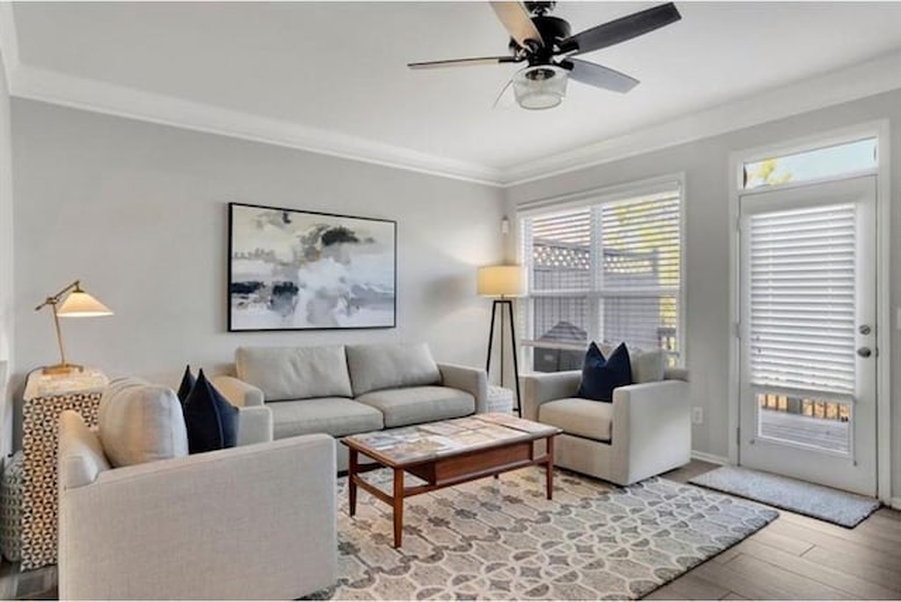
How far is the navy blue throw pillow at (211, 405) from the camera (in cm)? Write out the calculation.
Edge pixels: (202, 368), (217, 450)
True size ~ 32.7 cm
Apparent size = sqrt((217 - 202)**2 + (450 - 368)**2) = 83 px
Focal length ~ 530 px
Depth = focal length * true size / apparent size = 530 * 32.7 / 83 = 208.8 cm
